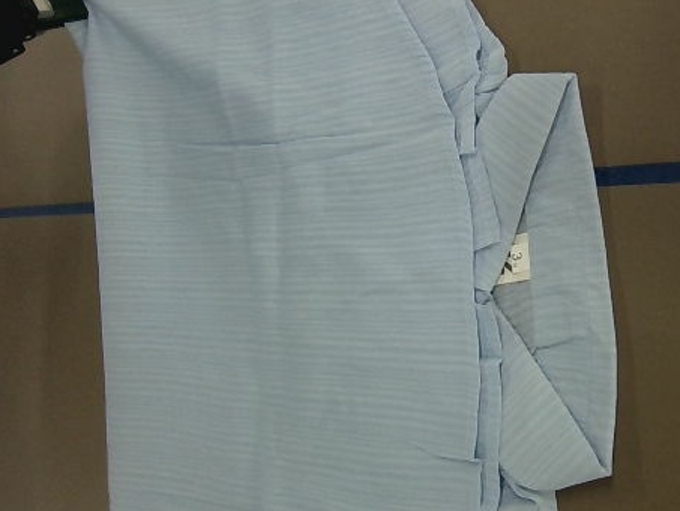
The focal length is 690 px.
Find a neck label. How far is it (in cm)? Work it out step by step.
Pixel: (514, 263)
Edges: (514, 241), (514, 283)
Size in pixels = 283 - 241 = 42 px
Actual size ≈ 2.2 cm
Distance from the camera = focal length × actual size / size in pixels = 690 × 2.2 / 42 = 36.1 cm
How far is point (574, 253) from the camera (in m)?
0.35
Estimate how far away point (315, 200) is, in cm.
44.6
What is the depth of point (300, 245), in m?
0.45
